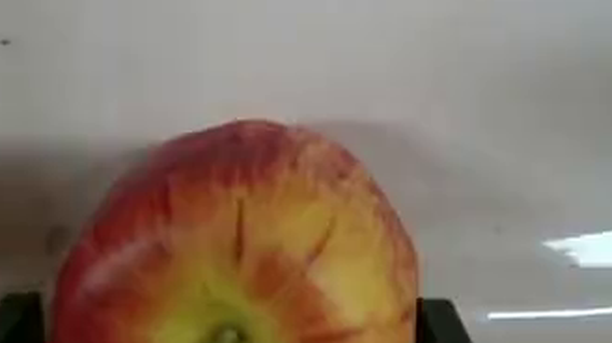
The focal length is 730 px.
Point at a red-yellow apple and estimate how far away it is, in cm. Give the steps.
Position in the image: (236, 306)
Endpoints: (53, 320), (413, 320)
Size in pixels = 413 - 53 = 360 px
Actual size ≈ 6.1 cm
Distance = focal length * actual size / size in pixels = 730 * 6.1 / 360 = 12.4 cm
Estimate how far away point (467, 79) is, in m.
0.171
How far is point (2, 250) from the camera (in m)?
0.180
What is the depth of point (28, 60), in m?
0.175
